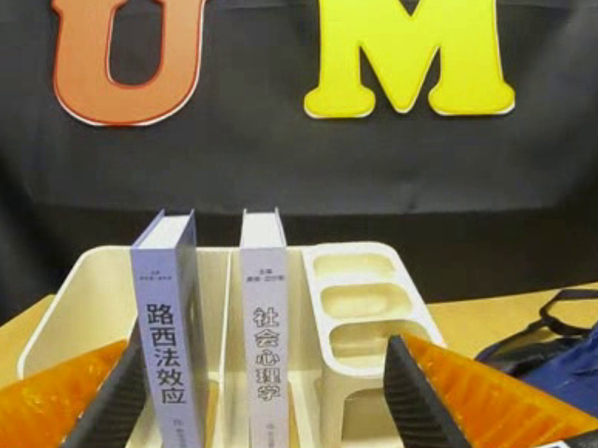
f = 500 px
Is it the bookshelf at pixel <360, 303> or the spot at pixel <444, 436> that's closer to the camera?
The spot at pixel <444, 436>
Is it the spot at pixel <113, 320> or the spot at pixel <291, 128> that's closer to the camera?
The spot at pixel <113, 320>
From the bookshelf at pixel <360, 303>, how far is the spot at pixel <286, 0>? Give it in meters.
0.548 m
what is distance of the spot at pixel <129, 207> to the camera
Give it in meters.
0.756 m
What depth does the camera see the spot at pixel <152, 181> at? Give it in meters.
0.751 m
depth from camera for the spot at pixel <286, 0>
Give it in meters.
0.700 m
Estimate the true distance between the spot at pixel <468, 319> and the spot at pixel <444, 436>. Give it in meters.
0.639 m
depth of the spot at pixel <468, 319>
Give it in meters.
0.692 m
